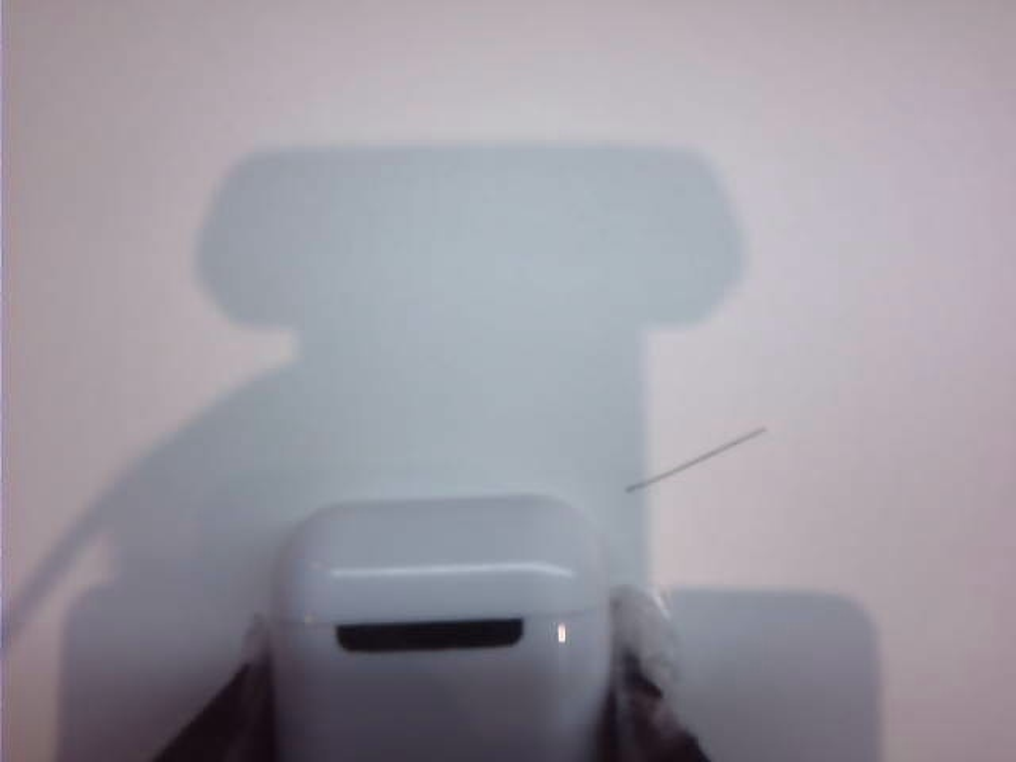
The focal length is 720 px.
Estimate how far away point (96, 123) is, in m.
0.12
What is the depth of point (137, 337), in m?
0.11
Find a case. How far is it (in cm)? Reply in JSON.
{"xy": [437, 627], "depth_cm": 8.4}
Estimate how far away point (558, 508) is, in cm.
9.4
